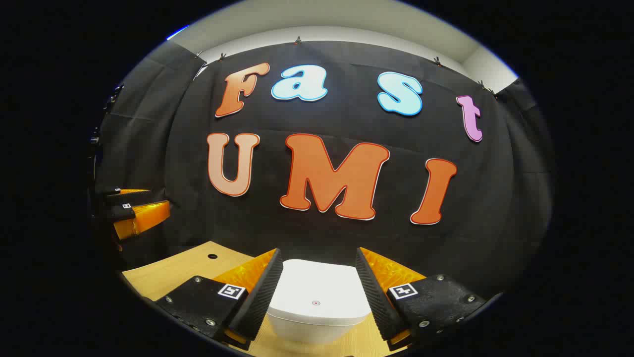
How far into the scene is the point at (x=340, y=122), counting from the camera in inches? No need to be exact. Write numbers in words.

Nineteen inches

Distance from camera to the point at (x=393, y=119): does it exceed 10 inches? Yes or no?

Yes

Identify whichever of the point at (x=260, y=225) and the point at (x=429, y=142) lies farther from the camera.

The point at (x=260, y=225)

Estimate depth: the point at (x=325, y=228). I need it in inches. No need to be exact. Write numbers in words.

Twenty-two inches

